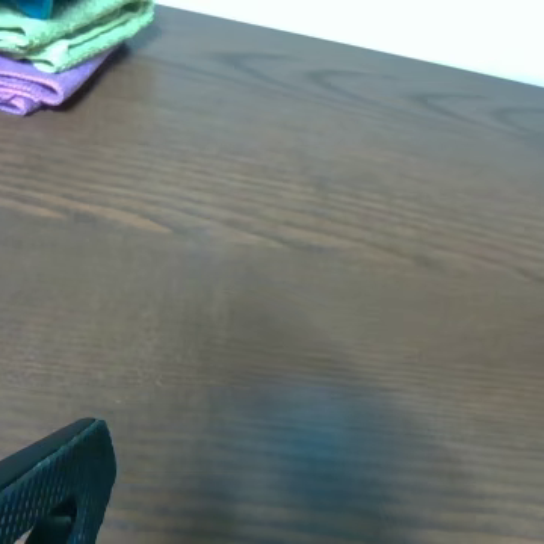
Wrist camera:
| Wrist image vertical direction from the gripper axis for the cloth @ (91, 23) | up |
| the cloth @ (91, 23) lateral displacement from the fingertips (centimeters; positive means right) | -19 |
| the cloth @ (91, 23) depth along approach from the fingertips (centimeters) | 36 |
